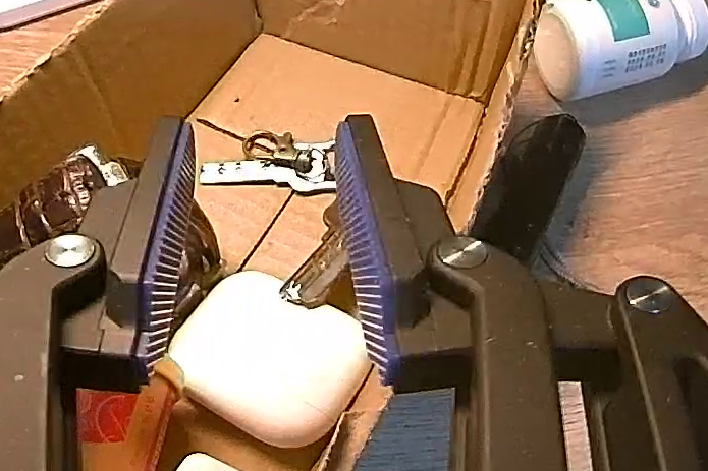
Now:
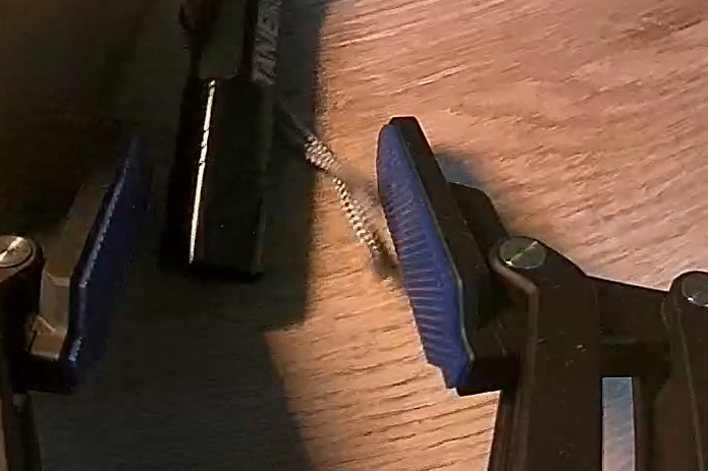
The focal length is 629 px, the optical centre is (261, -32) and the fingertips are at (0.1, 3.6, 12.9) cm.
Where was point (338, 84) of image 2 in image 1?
[592, 222]
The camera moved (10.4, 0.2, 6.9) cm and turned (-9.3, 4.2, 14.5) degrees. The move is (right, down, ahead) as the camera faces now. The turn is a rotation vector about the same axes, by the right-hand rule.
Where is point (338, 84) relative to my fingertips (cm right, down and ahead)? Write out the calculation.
In image 1: (592, 222)
Lens distortion: too large to triangulate
Depth ≈ 14.1 cm
Right of the camera = (x - centre x) * depth / focal length = (338 - 261) * 14.1 / 629 = 1.7 cm
Down from the camera = (y - centre y) * depth / focal length = (84 - (-32)) * 14.1 / 629 = 2.6 cm
Offset = (right, down, depth) - fingertips = (1.7, 2.6, 14.1) - (0.1, 3.6, 12.9) = (1.6, -1.0, 1.2) cm
If I closed now, would that point be between the fingertips? maybe
